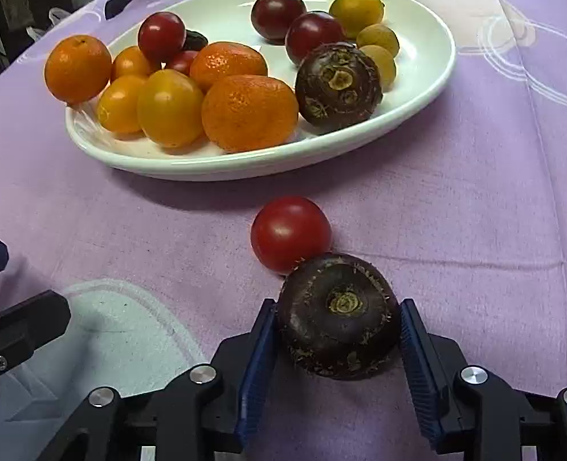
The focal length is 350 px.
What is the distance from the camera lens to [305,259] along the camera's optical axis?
0.12m

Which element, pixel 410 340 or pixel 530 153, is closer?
pixel 410 340

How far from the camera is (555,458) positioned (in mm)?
48

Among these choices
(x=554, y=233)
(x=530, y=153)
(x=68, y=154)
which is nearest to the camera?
(x=554, y=233)

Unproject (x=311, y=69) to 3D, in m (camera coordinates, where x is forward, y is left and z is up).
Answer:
(0.151, -0.011, 0.074)

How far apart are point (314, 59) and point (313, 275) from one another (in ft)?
0.33

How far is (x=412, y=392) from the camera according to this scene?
3.48 inches

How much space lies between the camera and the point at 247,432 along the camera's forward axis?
2.80 inches

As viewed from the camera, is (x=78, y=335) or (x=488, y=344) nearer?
(x=488, y=344)

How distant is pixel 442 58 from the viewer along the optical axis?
16.6 cm

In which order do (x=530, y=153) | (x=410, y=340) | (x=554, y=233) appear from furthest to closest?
(x=530, y=153), (x=554, y=233), (x=410, y=340)

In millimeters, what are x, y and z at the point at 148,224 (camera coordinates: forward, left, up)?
(164, 67, 3)

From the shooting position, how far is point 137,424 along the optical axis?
0.228ft

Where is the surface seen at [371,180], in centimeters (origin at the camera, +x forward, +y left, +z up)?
(16.0, -4.1, 2.3)

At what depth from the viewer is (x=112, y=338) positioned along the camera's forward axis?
0.440 ft

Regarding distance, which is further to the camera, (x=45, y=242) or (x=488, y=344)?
(x=45, y=242)

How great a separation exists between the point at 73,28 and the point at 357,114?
0.48 m

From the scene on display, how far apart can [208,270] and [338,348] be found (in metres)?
0.07

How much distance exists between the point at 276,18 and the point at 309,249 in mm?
184

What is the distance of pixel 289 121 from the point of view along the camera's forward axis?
14.4 cm

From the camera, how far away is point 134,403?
77 mm

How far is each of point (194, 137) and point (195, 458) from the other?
5.73 inches

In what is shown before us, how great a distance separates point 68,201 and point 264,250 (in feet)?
0.46
